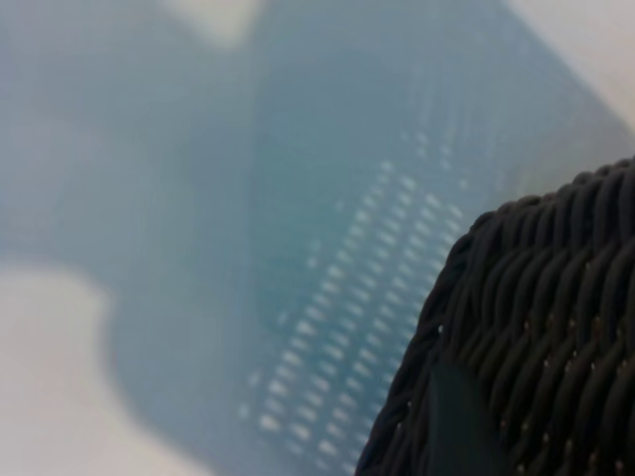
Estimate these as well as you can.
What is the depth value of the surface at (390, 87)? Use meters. 0.136
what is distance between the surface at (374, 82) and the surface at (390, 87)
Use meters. 0.005
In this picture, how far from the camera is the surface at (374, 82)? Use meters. 0.135
